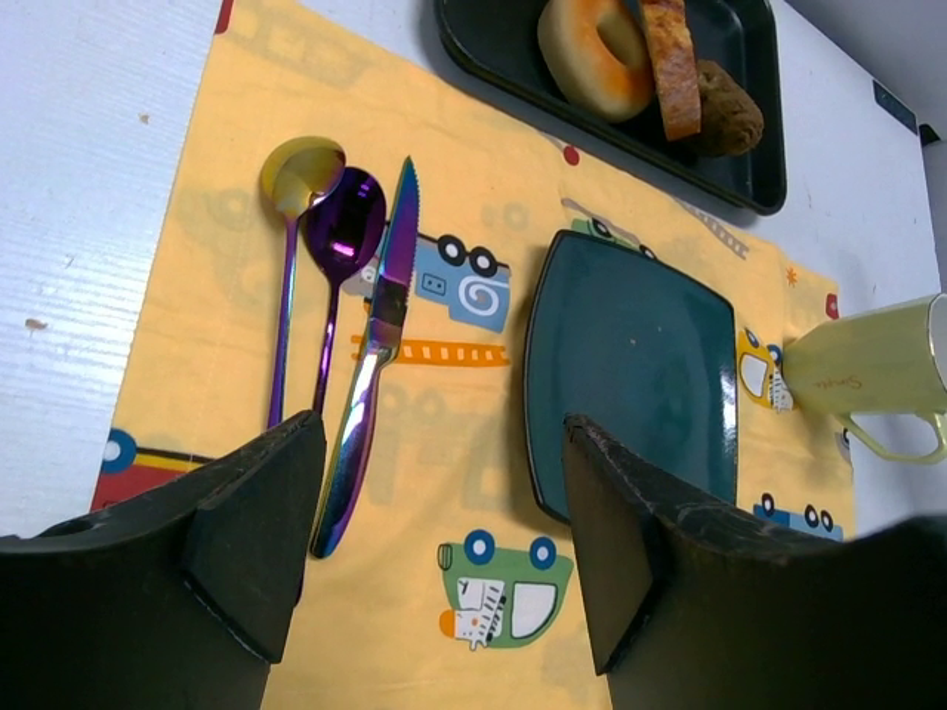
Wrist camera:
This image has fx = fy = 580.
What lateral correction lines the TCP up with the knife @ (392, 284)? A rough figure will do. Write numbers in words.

Three centimetres to the left.

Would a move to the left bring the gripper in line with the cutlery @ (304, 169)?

Yes.

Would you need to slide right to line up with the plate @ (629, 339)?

Yes.

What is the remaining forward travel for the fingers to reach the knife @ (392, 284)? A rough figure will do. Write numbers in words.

Fourteen centimetres.

